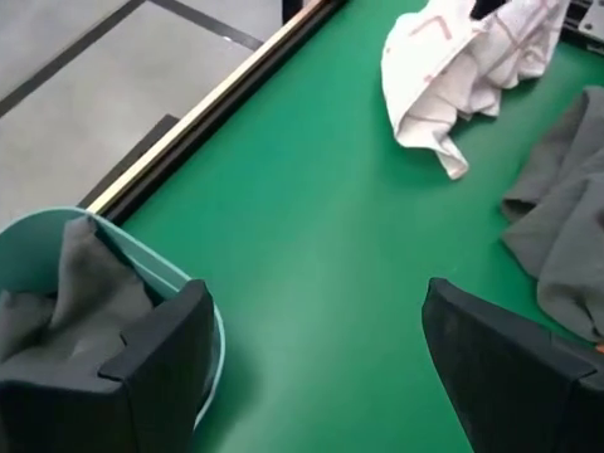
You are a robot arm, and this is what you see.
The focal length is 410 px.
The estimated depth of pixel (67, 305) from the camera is 31.2cm.
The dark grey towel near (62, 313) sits 31.3cm from the camera.
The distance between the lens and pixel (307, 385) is 35.0cm.
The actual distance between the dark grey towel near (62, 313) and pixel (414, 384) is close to 29.8cm.
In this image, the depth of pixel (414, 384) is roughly 35.4cm.
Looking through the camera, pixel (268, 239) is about 41.1cm away.
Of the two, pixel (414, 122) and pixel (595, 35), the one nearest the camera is pixel (414, 122).
